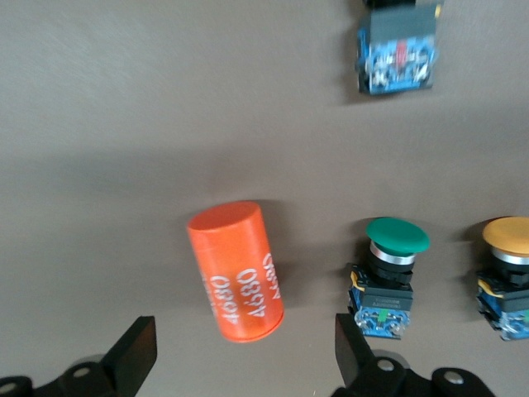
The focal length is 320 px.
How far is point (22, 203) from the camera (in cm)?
22.2
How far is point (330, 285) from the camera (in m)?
0.238
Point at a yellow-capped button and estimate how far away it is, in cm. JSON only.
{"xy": [506, 277], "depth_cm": 20.6}
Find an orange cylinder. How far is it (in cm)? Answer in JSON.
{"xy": [238, 272], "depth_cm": 18.8}
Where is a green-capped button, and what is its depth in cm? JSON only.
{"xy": [387, 277], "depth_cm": 20.3}
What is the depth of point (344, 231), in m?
0.224
